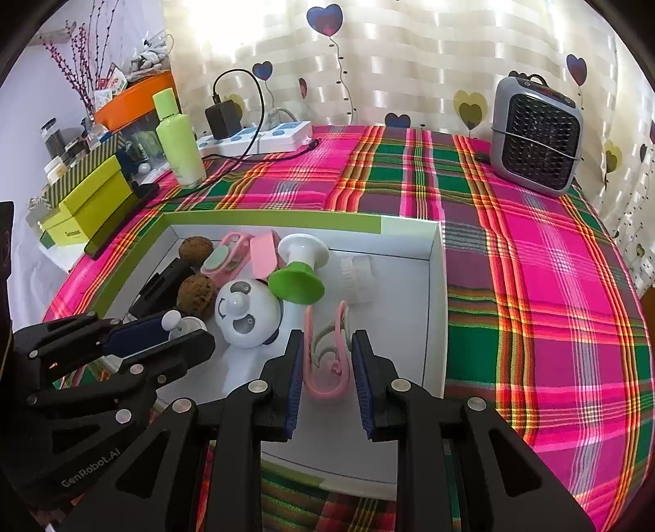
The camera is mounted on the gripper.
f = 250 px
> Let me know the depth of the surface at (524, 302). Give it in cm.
13.4 cm
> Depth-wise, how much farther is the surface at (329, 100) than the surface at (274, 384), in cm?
30.0 cm
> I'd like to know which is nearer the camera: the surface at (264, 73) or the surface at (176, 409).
the surface at (176, 409)
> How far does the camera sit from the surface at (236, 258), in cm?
17.3 cm
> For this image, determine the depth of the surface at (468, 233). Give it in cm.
18.2 cm
